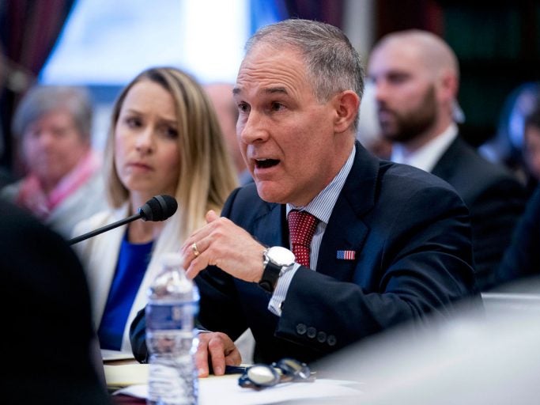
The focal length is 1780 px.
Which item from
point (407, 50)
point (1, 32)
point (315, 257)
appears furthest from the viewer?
point (1, 32)

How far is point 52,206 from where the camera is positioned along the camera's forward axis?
10.4m

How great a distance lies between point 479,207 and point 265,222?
10.3 feet

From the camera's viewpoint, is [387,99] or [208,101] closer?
[208,101]

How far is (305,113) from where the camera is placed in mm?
4473

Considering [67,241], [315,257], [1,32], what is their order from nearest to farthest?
[67,241], [315,257], [1,32]

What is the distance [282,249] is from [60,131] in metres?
7.01

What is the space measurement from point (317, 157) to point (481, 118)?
991 cm

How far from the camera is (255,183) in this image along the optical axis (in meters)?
4.73

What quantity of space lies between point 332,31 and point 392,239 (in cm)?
66

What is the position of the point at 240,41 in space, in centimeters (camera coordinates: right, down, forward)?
(-21, -117, 1299)

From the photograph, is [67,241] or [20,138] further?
[20,138]

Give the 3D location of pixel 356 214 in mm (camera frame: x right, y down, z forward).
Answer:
(209, 30, 4333)

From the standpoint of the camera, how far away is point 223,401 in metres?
3.04

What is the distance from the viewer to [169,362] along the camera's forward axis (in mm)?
2942

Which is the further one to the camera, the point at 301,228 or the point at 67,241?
the point at 301,228

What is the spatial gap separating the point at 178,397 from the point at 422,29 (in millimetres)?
11298

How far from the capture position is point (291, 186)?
442 centimetres

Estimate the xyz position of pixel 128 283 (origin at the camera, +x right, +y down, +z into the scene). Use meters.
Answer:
(-0.47, 0.27, 5.97)

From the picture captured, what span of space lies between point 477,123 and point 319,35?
9.90 m

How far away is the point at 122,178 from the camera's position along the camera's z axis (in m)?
6.24

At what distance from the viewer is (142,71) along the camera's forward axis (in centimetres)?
642

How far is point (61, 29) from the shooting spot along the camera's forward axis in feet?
38.3
